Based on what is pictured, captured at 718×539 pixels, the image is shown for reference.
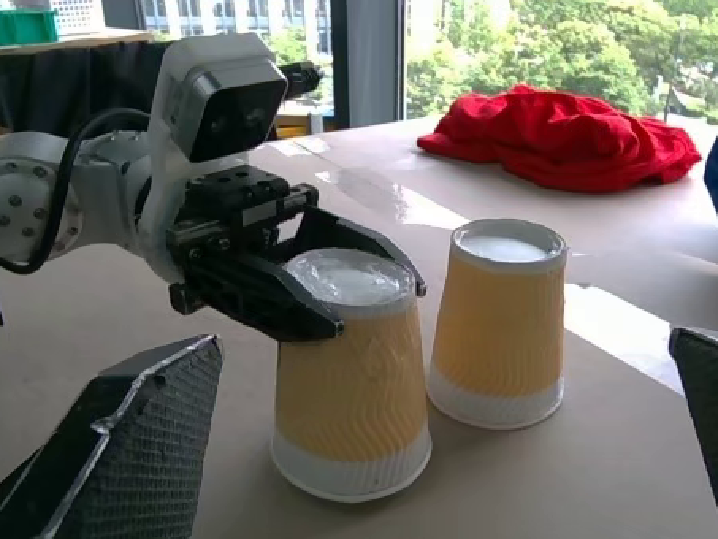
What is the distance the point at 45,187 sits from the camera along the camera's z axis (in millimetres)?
302

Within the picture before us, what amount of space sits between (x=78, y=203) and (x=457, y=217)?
1.028 feet

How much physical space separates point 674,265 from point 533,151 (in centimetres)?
22.6

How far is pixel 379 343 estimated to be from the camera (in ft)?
0.781

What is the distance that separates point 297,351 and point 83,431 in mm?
181

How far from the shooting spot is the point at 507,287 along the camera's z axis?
0.910 ft

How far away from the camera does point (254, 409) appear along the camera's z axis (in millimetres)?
308

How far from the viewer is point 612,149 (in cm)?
57.0

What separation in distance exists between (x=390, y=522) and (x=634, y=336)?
7.53 inches

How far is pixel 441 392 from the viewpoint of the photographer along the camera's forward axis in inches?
12.14

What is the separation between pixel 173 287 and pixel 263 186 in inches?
2.41

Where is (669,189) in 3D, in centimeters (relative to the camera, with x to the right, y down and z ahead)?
(29.5, -7.6, 58.5)

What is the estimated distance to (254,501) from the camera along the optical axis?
0.257 m

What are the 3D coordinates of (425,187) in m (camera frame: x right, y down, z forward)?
(0.064, -0.078, 0.607)

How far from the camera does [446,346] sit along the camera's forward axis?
0.304 metres

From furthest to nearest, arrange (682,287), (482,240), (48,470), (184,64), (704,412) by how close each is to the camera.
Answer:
(682,287) → (482,240) → (184,64) → (704,412) → (48,470)

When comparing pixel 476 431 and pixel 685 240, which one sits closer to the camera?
pixel 476 431

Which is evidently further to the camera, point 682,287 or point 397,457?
point 682,287

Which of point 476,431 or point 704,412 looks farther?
point 476,431

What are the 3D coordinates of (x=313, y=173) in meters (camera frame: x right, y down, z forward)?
(-0.047, -0.099, 0.658)

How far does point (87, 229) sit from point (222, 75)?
12.3 centimetres

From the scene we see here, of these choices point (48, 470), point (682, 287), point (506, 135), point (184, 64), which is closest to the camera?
point (48, 470)

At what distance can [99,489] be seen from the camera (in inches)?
2.53
